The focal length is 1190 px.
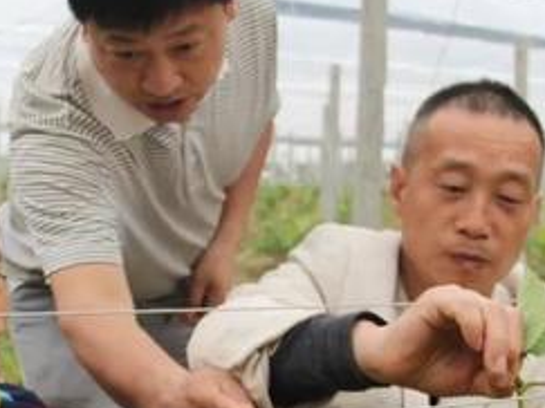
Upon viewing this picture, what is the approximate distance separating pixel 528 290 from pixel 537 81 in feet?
30.5

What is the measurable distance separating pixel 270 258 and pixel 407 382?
15.2ft

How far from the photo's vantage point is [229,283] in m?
1.72

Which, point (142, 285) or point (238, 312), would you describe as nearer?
point (238, 312)

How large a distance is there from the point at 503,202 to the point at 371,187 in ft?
3.86

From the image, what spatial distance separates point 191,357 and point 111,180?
0.35 meters

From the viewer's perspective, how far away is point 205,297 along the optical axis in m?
1.69

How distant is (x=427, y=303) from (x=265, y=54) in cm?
62

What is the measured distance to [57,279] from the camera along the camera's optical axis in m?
1.37

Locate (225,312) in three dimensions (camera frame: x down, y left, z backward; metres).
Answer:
(0.11, 0.05, -1.19)

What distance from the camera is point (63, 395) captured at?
160 cm

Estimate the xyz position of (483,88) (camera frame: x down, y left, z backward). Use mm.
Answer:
(-127, -233, -1355)

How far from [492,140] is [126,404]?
49 centimetres

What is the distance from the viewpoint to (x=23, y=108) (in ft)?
4.74

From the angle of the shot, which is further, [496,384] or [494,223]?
[494,223]

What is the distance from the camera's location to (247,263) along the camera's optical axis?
550 centimetres

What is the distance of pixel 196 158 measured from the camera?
1560 mm

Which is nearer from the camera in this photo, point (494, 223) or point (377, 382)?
point (377, 382)

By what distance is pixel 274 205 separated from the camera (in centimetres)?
956

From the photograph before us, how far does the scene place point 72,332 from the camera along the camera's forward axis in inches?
51.5

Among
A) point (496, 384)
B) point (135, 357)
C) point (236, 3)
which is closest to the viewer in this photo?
point (496, 384)

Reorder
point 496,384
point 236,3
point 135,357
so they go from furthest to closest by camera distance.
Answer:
point 236,3 → point 135,357 → point 496,384

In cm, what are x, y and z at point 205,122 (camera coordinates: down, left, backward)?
(-10, 9, -153)
